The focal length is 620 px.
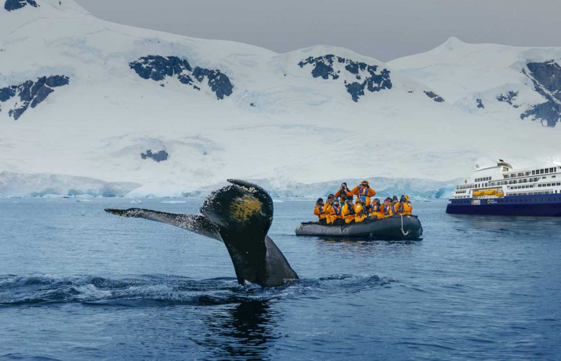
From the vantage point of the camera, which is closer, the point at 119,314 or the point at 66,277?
the point at 119,314

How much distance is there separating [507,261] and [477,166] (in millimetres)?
58153

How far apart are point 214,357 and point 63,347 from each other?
2525mm

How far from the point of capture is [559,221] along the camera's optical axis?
51.2 metres

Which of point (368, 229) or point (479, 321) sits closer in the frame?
point (479, 321)

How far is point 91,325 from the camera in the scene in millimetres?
11094

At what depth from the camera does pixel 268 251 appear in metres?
11.0

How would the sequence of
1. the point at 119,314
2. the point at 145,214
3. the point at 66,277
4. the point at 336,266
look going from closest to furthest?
the point at 145,214 < the point at 119,314 < the point at 66,277 < the point at 336,266

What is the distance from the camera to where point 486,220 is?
5741 centimetres

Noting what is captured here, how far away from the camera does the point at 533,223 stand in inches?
1986

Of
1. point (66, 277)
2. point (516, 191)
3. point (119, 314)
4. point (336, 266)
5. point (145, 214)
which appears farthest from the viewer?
point (516, 191)

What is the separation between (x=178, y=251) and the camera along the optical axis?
29391 millimetres

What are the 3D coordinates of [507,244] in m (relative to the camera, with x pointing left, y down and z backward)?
(-11.20, 3.17, -30.70)

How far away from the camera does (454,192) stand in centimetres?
7506

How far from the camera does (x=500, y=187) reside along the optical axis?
6656 cm

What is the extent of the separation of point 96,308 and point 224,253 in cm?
1358

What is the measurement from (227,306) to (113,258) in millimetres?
13506

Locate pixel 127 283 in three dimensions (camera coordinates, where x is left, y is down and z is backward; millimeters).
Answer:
(3718, 2508, -15117)

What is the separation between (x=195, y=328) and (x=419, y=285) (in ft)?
26.4

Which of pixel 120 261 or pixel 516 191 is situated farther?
pixel 516 191

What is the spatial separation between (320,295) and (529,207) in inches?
2081

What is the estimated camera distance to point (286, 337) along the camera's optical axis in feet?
34.3

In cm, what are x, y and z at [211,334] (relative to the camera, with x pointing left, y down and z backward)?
(115, 256, -1032)
